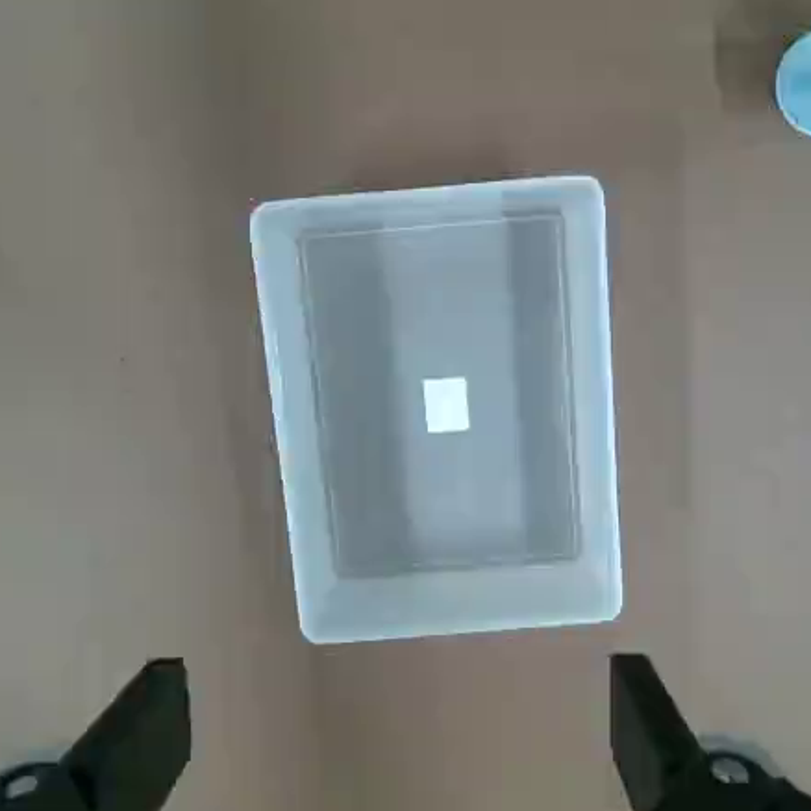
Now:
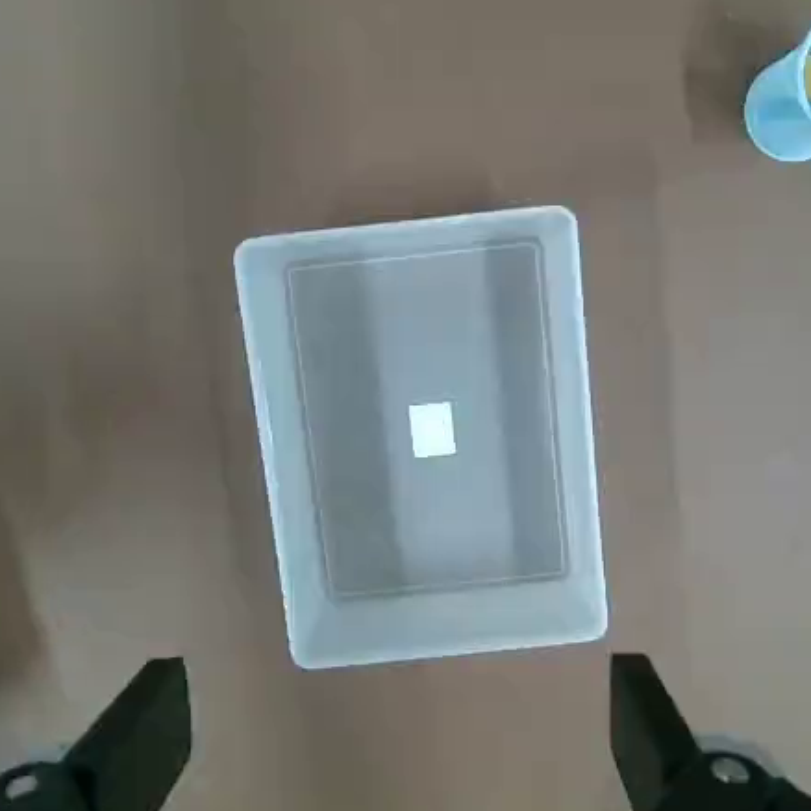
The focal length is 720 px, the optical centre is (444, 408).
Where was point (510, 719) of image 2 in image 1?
[517, 699]
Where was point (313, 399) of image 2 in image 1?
[326, 371]
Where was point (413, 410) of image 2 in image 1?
[428, 384]
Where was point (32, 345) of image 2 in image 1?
[40, 310]
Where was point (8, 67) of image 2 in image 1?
[18, 22]
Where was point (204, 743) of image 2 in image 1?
[210, 715]
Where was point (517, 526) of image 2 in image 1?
[530, 505]
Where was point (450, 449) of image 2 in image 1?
[464, 425]
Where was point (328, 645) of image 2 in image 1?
[338, 620]
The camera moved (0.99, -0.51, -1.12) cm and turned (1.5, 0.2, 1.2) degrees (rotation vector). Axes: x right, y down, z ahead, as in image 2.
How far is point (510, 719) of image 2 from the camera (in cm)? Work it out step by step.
Match in image 1: (517, 699)
Lens distortion: small
Corrected for the turn = (517, 699) rotated by (-1.5, -0.2, -1.2) degrees = (522, 719)
Parallax in x = 522 - 510 = 12 px
Pixels from centre = 522 - 444 = 78 px
Depth = (focal length * move right - pixels from centre * move ahead) / parallax = (720 * 0.99 - 78 * (-1.12)) / 12 = (712.8 - (-87.36)) / 12 = 800.16 / 12 = 66.7 cm
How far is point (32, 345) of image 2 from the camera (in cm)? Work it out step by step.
Match in image 1: (40, 310)
Lens distortion: small
Corrected for the turn = (40, 310) rotated by (-1.5, -0.2, -1.2) degrees = (36, 337)
Parallax in y = 337 - 345 = -8 px, too small to triangulate
Estimated depth ~ 60.9 cm
